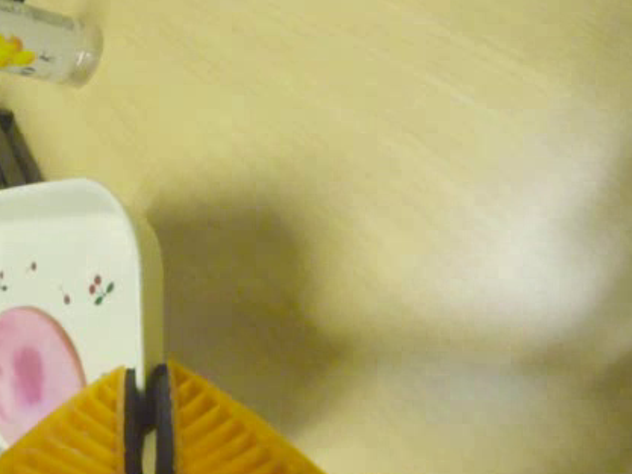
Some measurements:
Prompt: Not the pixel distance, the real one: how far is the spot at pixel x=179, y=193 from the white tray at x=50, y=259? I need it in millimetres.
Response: 77 millimeters

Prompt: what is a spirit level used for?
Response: it's used to check whether a surface is perfectly horizontal or vertical.

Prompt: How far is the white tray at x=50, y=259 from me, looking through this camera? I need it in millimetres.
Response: 171 millimeters

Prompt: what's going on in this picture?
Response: a gripper with ridged fingers is closed at the edge of a white tray holding something pink, on a light tabletop with a clear container in the corner.

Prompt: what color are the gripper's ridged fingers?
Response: orange-yellow with black tips

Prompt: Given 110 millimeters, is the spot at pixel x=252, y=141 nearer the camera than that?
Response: no

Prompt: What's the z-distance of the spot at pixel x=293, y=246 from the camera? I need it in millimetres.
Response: 190 millimeters

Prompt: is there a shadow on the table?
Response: yes, there's a dark shadow on it.

